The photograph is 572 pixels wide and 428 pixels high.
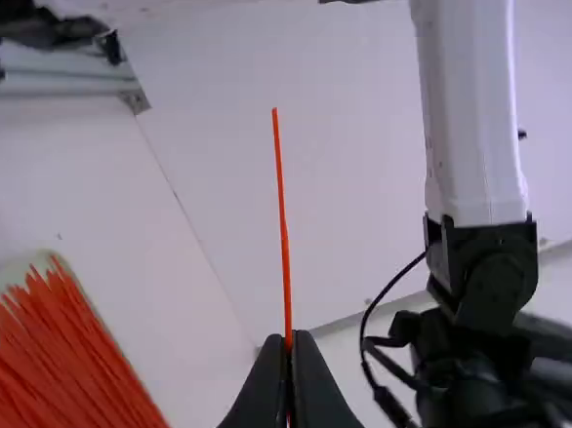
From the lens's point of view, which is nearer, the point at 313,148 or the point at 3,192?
the point at 3,192

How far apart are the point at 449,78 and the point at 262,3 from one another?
58.0cm

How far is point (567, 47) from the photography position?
734 millimetres

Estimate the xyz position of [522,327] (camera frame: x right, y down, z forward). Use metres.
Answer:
(0.168, 0.080, 0.269)

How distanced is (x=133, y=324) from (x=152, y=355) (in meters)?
0.06

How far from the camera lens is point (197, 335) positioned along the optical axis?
2.283 feet

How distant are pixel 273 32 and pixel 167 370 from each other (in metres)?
0.62

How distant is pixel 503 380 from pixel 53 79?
1.921 feet

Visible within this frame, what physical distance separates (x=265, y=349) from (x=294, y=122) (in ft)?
2.39

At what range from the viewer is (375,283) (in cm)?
89.3

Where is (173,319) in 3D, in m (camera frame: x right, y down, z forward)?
(-0.187, 0.175, 0.634)

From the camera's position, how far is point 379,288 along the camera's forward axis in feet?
2.94

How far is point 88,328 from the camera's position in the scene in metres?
0.44

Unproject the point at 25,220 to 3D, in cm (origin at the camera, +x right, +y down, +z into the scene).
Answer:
(-28.5, 0.8, 41.7)

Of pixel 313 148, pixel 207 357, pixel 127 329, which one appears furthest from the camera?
pixel 313 148

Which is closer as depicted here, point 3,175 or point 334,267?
point 3,175

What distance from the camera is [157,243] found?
67.9 cm

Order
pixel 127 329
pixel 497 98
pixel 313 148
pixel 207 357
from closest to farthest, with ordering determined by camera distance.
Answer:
1. pixel 497 98
2. pixel 127 329
3. pixel 207 357
4. pixel 313 148

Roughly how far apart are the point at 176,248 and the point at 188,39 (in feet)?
1.32

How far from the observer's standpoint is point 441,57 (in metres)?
0.25

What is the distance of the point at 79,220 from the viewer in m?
0.50

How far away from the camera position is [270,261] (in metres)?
0.87
